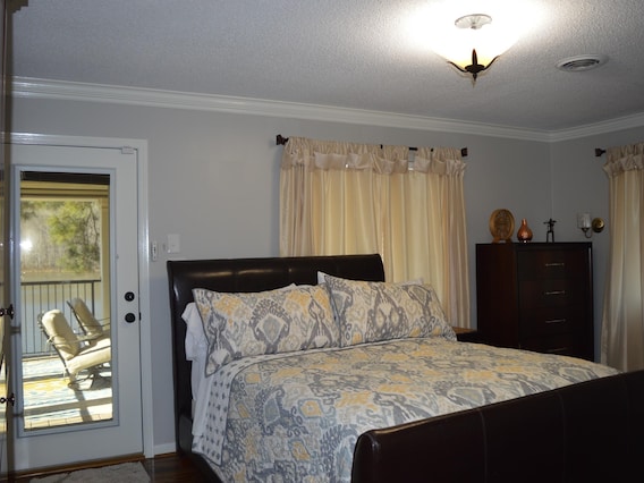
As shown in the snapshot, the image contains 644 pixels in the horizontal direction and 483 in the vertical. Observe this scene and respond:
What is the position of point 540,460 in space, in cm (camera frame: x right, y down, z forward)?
(78, 79, 202)

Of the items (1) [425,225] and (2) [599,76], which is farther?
(1) [425,225]

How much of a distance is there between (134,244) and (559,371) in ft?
8.71

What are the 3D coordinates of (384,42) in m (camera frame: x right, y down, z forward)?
(0.33, -1.04, 2.94)

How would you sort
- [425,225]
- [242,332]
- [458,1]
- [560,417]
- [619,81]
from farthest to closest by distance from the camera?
[425,225] → [619,81] → [242,332] → [458,1] → [560,417]

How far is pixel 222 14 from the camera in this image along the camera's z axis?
100 inches

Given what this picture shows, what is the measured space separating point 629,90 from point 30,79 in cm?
396

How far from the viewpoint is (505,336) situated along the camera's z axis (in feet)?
15.4

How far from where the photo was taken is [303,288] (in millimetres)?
3484

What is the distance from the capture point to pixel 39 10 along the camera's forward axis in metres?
2.48

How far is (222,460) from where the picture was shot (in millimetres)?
2761

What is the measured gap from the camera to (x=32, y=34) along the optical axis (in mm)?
2749

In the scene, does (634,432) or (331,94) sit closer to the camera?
(634,432)

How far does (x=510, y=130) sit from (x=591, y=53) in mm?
2092

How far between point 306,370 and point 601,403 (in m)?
1.25

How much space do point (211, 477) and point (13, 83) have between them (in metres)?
2.58

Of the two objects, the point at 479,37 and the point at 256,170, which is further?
the point at 256,170

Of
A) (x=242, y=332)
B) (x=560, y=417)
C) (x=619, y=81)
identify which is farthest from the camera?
(x=619, y=81)

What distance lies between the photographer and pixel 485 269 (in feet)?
16.1

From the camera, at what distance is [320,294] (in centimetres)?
345

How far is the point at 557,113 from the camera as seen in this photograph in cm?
466

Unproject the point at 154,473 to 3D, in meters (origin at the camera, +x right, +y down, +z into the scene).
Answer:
(-1.02, 1.42, 3.43)

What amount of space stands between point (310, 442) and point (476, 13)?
2008mm
